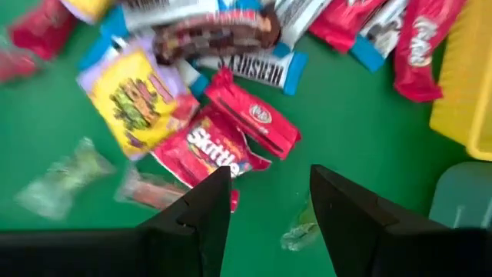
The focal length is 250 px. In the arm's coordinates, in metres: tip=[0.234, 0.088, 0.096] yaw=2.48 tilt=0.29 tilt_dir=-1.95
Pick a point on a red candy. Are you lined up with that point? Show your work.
Red candy: at (258, 119)
Where the gripper would land: (267, 153)
Offset right in the picture: about -0.007 m
Offset up in the picture: about 0.026 m
Picture right, in the arm's axes = (cos(yaw), sin(yaw)) = (cos(2.48), sin(2.48)) = (-0.789, 0.614)
Picture up, in the arm's axes = (-sin(yaw), cos(yaw)) = (-0.614, -0.789)
Move = offset right * picture right + offset up * picture up = -0.007 * (-0.789, 0.614) + 0.026 * (-0.614, -0.789) = (-0.010, -0.025) m
New position = tip + move = (0.234, 0.088) + (-0.010, -0.025) = (0.224, 0.063) m
Distance to move = sqrt((-0.010)^2 + (-0.025)^2) = 0.027 m
Lined up (within 0.02 m)? 0.027 >= 0.02, so no
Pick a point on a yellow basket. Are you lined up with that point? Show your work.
Yellow basket: at (462, 111)
Where the gripper would land: (267, 153)
Offset right in the picture: about 0.124 m
Offset up in the picture: about 0.033 m
Picture right, in the arm's axes = (cos(yaw), sin(yaw)) = (cos(2.48), sin(2.48)) = (-0.789, 0.614)
Picture up, in the arm's axes = (-sin(yaw), cos(yaw)) = (-0.614, -0.789)
Move = offset right * picture right + offset up * picture up = 0.124 * (-0.789, 0.614) + 0.033 * (-0.614, -0.789) = (-0.118, 0.050) m
New position = tip + move = (0.234, 0.088) + (-0.118, 0.050) = (0.116, 0.138) m
Distance to move = sqrt((-0.118)^2 + 0.050^2) = 0.128 m
Lined up (within 0.02 m)? 0.128 >= 0.02, so no
